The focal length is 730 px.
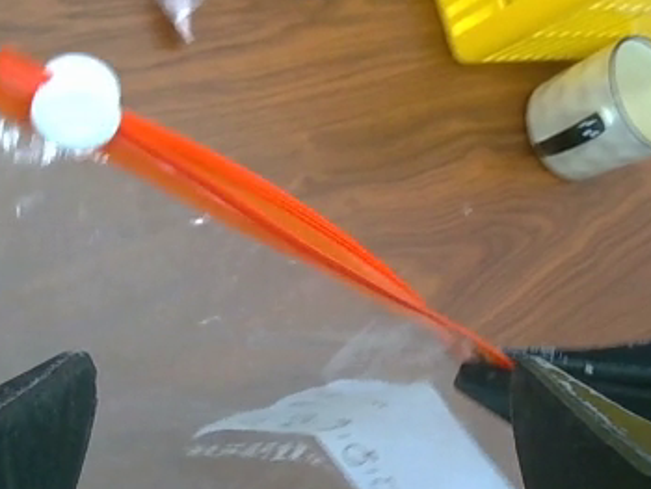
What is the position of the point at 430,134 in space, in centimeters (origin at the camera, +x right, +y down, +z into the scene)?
(7.4, -7.7, 51.0)

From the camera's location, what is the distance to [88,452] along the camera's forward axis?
13.55 inches

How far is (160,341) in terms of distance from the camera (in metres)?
0.375

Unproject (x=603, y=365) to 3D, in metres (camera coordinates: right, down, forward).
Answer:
(0.080, 0.035, 0.205)

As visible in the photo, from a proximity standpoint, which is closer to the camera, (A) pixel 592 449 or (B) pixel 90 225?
(A) pixel 592 449

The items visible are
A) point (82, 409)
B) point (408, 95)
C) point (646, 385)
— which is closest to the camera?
point (82, 409)

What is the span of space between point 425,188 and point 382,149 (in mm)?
41

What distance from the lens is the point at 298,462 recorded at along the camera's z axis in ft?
1.308

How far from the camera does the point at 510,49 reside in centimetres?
51.0

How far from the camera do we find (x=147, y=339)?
37.1 cm

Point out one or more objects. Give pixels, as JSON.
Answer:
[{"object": "white label", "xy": [367, 452]}, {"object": "white slider", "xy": [79, 103]}, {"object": "zipper", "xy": [276, 211]}]

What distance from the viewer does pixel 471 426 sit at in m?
0.250

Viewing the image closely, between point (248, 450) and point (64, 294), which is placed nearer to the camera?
point (64, 294)

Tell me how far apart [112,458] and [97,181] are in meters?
0.139

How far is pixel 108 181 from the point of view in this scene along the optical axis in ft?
1.244

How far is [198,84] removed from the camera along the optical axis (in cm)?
42.0

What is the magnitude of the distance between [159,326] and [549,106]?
338mm

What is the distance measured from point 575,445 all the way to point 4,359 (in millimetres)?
295
